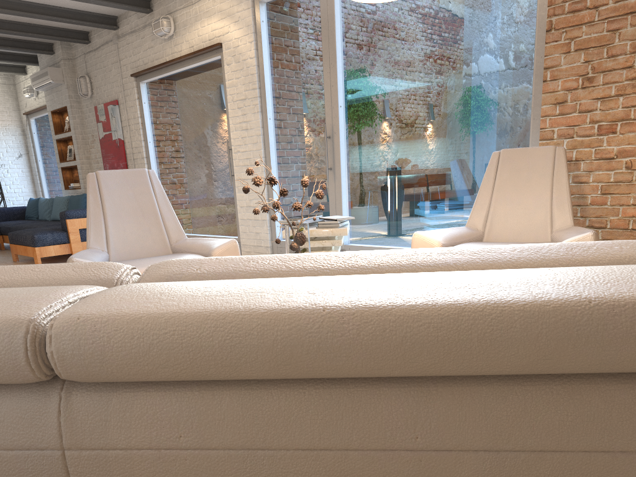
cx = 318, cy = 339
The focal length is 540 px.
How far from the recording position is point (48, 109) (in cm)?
894

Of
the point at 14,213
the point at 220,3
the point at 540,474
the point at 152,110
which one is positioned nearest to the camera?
the point at 540,474

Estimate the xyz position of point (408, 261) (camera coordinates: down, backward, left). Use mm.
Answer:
(-123, -852, -143)

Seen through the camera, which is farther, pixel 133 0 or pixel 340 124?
pixel 133 0

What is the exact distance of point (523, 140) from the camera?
392 centimetres

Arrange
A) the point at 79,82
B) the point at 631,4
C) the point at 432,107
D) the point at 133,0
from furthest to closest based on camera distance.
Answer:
the point at 79,82
the point at 133,0
the point at 432,107
the point at 631,4

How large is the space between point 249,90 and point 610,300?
5798mm

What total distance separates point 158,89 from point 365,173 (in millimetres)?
3657

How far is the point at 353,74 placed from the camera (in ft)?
15.8

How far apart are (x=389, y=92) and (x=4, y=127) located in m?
8.74

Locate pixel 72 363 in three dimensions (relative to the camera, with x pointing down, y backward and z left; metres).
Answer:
(0.03, -0.65, 0.30)

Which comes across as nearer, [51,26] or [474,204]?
[474,204]

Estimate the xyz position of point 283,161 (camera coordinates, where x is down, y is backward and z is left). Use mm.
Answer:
(-1883, -5718, 364)

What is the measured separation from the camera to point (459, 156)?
4296 millimetres

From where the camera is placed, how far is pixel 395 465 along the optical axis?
666mm

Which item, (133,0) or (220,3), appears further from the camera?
(133,0)

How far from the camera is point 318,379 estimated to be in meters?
0.68

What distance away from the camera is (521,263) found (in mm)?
824

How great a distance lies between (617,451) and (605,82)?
11.7 feet

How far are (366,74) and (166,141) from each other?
3490 mm

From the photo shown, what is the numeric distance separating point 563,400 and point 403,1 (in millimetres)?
4627

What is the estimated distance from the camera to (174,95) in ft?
22.4

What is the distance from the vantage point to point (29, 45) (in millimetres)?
8075
